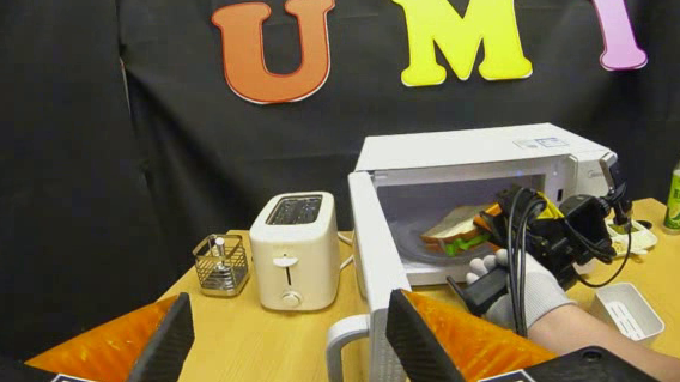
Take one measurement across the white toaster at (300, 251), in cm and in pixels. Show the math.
Real size ≈ 12.5 cm
Edges: (251, 253), (338, 250)
Size in pixels = √((338 - 251)² + (253 - 250)²) = 87 px
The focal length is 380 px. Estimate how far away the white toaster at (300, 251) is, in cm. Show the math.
Depth = focal length × real size / size in pixels = 380 × 12.5 / 87 = 54.6 cm
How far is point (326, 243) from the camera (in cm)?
51.7
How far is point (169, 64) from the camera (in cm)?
89.3
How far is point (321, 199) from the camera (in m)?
0.63
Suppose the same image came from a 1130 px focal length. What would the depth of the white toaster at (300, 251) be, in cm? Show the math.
Depth = focal length × real size / size in pixels = 1130 × 12.5 / 87 = 162.4 cm
